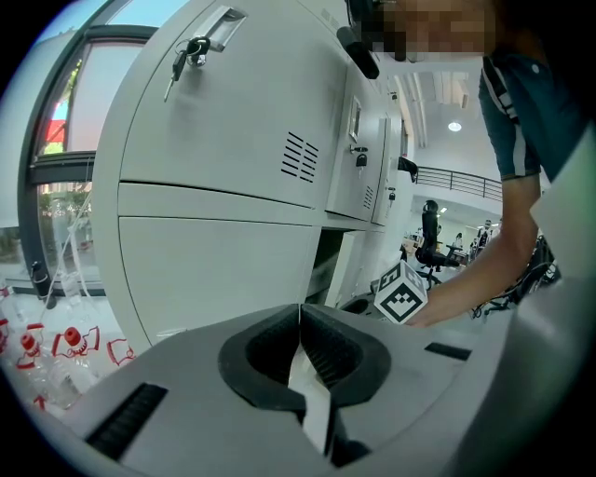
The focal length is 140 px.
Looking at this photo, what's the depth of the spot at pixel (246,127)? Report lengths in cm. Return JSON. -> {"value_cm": 13}
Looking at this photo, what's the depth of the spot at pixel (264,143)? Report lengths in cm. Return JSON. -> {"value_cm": 15}
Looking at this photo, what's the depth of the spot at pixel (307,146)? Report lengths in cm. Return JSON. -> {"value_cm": 20}
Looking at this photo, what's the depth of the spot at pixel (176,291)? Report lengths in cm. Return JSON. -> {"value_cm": 13}
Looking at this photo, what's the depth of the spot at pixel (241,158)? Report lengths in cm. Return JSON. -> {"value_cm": 14}
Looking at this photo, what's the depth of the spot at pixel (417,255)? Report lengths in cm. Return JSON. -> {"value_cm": 174}
